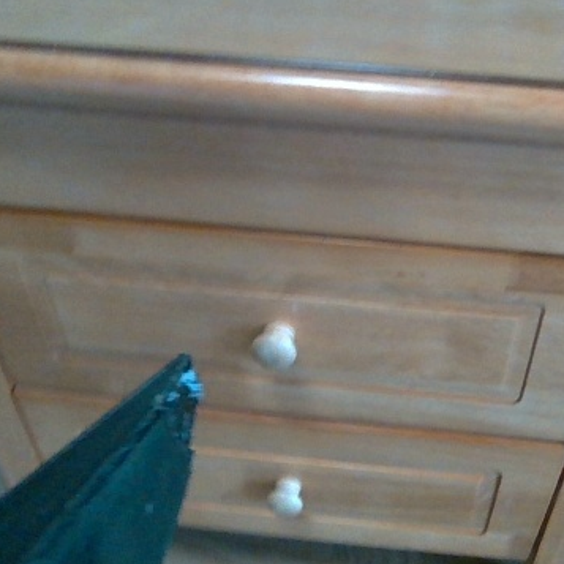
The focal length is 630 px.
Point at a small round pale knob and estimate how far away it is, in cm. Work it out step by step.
Location: (274, 346)
Opposite edges: (274, 323), (274, 368)
Span in the image = 368 − 323 = 45 px
Actual span ≈ 2.5 cm
Depth = focal length × actual span / span in the image = 630 × 2.5 / 45 = 35.0 cm
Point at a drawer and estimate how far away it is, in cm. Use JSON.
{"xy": [443, 338], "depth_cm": 35.6}
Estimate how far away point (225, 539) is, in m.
0.603
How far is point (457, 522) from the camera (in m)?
0.466
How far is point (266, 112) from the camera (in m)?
0.269
